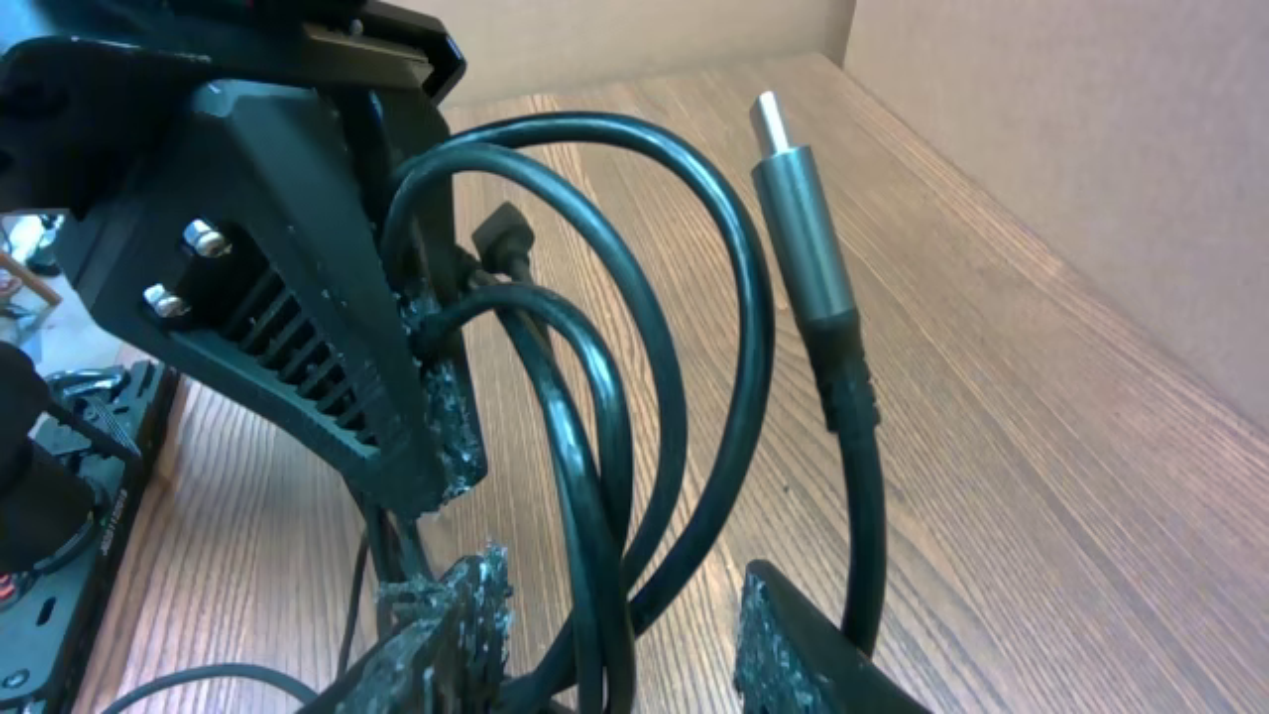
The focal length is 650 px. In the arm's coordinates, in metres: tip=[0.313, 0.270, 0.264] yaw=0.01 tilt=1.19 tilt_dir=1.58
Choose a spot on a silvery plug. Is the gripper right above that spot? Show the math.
Silvery plug: at (780, 137)
Where the gripper would land: (627, 590)
Offset right in the image ~ 0.019 m
Offset up in the image ~ 0.036 m
Image right, in the arm's axes = (cos(yaw), sin(yaw)) = (cos(0.01), sin(0.01)) = (1.000, 0.010)
Image up, in the arm's axes = (-sin(yaw), cos(yaw)) = (-0.010, 1.000)
Move = offset right * image right + offset up * image up = 0.019 * (1.000, 0.010) + 0.036 * (-0.010, 1.000) = (0.019, 0.036) m
New position = tip + move = (0.313, 0.270) + (0.019, 0.036) = (0.332, 0.306) m
Distance to move = sqrt(0.019**2 + 0.036**2) = 0.041 m
Lined up (within 0.02 m)? 0.041 >= 0.02, so no
